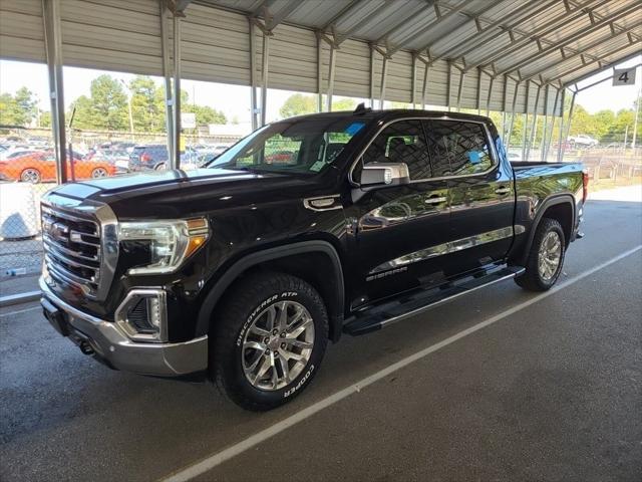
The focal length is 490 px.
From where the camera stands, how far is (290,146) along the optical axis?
4316 mm

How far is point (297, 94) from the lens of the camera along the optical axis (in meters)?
13.4

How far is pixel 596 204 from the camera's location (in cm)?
1574

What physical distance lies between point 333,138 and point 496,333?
246 cm

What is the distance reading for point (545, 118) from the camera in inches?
1029

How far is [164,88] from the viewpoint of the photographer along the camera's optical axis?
10.6 m

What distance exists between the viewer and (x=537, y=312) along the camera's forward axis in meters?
5.30

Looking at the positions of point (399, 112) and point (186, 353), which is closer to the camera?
point (186, 353)

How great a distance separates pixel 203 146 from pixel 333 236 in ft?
30.4

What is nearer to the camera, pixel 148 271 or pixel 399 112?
pixel 148 271

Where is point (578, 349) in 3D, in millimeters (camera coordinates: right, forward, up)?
(2294, 4348, -970)

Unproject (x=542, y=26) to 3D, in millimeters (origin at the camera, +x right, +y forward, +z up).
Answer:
(8014, 17672, 7760)

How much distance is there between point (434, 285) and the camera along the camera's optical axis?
447 cm

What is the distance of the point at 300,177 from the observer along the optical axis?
3641mm

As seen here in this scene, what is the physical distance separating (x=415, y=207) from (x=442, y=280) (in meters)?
0.91

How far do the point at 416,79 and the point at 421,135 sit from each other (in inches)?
543

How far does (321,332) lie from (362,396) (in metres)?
0.56

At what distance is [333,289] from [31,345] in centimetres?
291

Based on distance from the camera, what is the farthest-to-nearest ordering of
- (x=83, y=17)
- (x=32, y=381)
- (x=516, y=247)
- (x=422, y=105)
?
(x=422, y=105)
(x=83, y=17)
(x=516, y=247)
(x=32, y=381)

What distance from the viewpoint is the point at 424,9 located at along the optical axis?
13.1 metres

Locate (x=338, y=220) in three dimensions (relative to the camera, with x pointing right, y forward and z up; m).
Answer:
(0.13, 3.51, 0.15)

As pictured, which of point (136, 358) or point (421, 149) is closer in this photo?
point (136, 358)

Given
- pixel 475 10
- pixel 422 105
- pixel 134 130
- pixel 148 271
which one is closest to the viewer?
pixel 148 271
